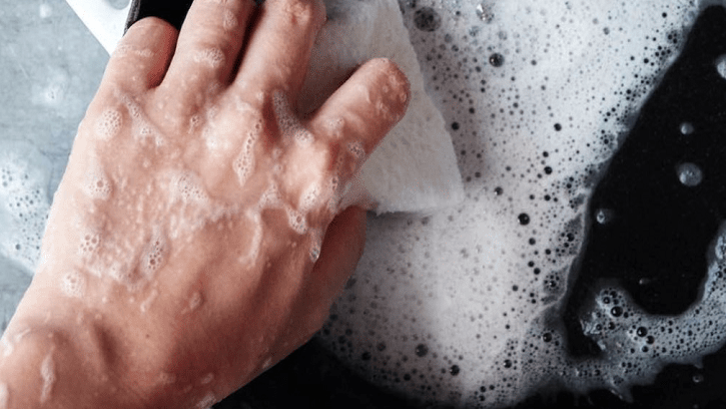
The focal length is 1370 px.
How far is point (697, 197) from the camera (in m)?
0.493
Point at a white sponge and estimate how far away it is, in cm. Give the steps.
Position in the image: (414, 136)
Endpoints: (341, 0), (428, 211)
Span in pixels = √((428 - 341)² + (211 - 0)²) = 228 px
Real span ≈ 7.6 cm
Distance = focal length × real span / span in pixels = 1370 × 7.6 / 228 = 45.7 cm
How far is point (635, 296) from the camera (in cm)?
49.3
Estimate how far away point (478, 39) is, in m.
0.482
